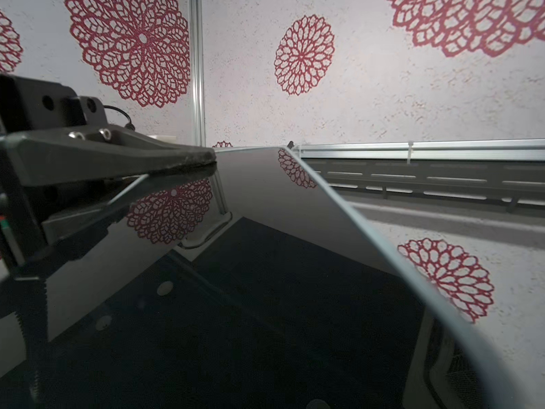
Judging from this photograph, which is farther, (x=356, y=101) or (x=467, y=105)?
(x=356, y=101)

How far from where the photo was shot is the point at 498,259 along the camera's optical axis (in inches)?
17.49

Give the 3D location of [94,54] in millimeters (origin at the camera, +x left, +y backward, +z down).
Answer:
(487, -570, -386)

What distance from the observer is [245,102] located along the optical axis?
0.719 meters

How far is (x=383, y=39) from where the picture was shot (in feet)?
1.582

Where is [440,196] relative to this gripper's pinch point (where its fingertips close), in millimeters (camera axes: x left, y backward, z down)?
(-275, -296, -61)

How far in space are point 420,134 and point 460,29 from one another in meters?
0.165

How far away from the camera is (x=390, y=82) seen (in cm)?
48.7

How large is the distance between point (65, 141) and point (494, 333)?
2.170ft

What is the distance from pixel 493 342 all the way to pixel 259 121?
0.690 metres

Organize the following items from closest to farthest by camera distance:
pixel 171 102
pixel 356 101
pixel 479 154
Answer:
1. pixel 479 154
2. pixel 356 101
3. pixel 171 102

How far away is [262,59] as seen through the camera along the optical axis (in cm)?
66.0

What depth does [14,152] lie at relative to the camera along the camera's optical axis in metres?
0.080

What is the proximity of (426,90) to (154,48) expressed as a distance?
76.2 cm

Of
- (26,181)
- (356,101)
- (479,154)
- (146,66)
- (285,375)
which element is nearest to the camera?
(285,375)

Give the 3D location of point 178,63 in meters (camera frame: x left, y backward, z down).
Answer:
(0.333, -0.766, -0.466)

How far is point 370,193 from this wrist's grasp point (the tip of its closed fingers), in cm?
40.7

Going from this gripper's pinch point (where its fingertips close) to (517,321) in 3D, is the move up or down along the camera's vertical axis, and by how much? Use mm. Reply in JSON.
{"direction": "down", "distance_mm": 140}

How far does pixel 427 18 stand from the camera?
0.437 metres

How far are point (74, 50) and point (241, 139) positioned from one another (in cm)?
49.1

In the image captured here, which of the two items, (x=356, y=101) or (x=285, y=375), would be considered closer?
(x=285, y=375)

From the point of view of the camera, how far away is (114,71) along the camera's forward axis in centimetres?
61.2

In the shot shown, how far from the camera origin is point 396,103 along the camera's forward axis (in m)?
0.488

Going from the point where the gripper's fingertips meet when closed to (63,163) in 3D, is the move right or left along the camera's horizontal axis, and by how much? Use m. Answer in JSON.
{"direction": "left", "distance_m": 0.079}

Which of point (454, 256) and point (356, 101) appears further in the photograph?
point (356, 101)

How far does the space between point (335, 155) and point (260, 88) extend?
0.316 meters

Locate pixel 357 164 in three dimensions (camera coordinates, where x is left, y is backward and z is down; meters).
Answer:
(-0.181, -0.512, -0.082)
